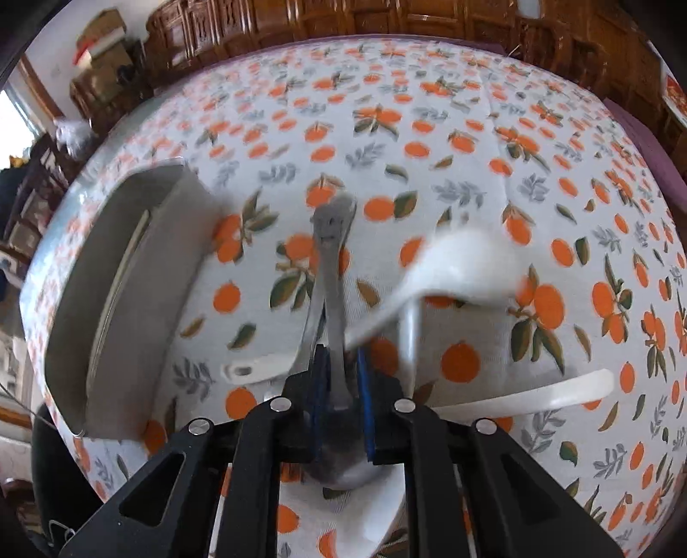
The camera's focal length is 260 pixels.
If I'm looking through this camera, how far away is the point at column 379, row 439? [cm] Answer: 6.7cm
is the point at column 545, row 241 behind the point at column 379, row 475 depth-wise
Reply YES or NO. Answer: YES
How much extra distance from the camera does the point at column 256, row 162 have compared with the point at column 127, row 377? [cm] Answer: 9.5cm
What depth would a depth sensor at the camera report for the point at column 172, row 309? [cm] Answer: 15.1cm
